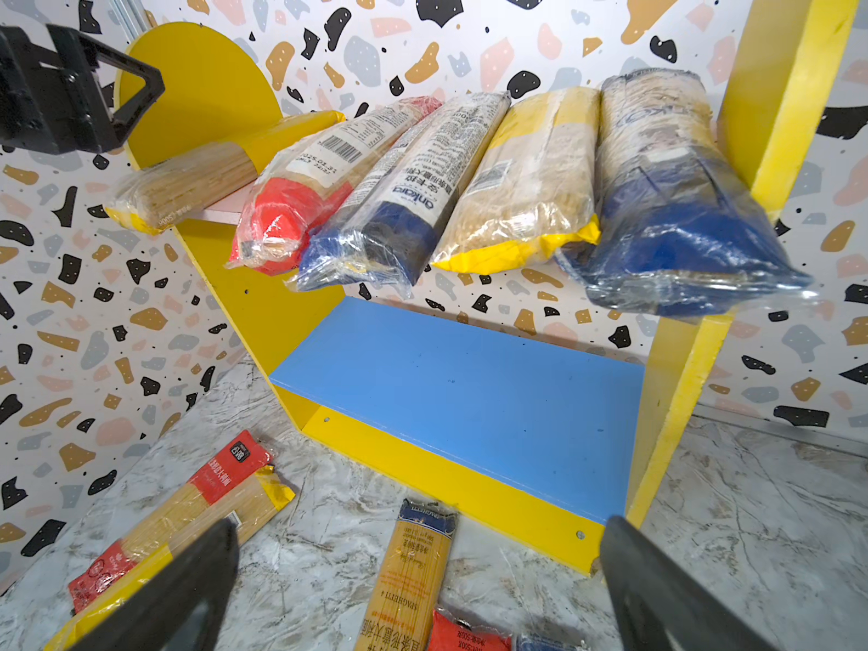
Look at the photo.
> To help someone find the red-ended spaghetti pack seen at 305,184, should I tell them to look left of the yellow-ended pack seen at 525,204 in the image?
Yes
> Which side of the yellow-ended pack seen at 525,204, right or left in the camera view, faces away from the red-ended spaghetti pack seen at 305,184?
Right
